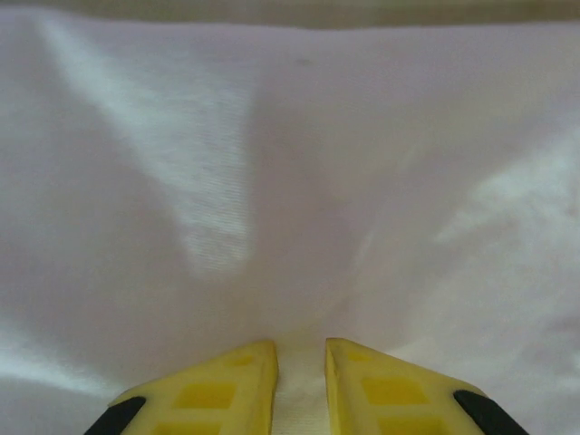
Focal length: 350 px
<question>What distance separates the spot at 286,293 from the camera (m)? Roughly is fine. Return JSON.</question>
<answer>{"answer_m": 0.09}</answer>
<question>Let me know the depth of the spot at 335,197. Report lengths in m. Roughly is fine. Return JSON.</question>
<answer>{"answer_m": 0.09}</answer>
<question>Estimate the distance from the camera to the spot at 330,204. Report lengths in m. Roughly is fine. Return JSON.</question>
<answer>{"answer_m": 0.09}</answer>
